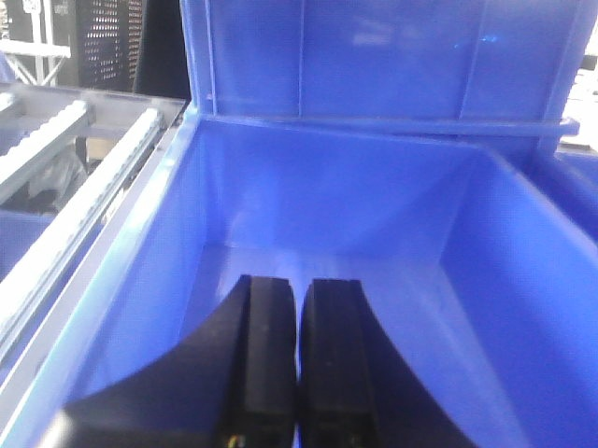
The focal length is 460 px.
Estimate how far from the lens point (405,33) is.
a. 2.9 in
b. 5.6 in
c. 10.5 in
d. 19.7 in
d
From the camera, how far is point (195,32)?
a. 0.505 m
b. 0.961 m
a
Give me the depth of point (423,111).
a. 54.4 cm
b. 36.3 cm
a
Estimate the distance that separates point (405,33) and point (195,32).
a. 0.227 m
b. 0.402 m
a
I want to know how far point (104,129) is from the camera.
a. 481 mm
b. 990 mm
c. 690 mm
b
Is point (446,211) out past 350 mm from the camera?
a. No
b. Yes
b
